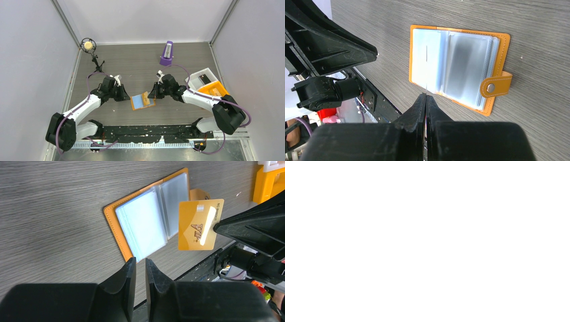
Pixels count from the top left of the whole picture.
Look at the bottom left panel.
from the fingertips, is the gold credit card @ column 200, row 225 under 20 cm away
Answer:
Yes
